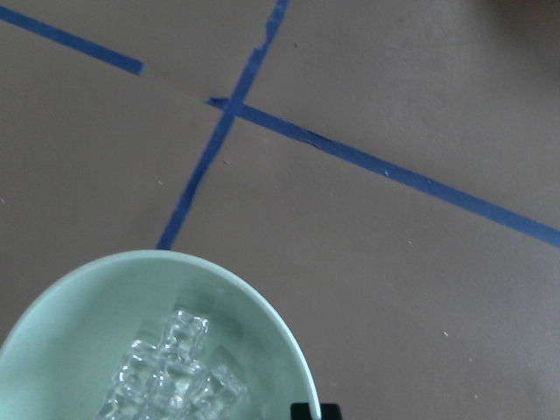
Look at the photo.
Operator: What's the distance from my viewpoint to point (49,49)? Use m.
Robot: approximately 0.295 m
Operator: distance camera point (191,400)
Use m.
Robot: approximately 0.198 m
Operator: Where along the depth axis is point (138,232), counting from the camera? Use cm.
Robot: approximately 27.2 cm
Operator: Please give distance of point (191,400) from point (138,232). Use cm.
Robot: approximately 11.9 cm
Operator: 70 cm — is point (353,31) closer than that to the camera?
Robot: yes
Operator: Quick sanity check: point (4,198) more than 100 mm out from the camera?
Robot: yes
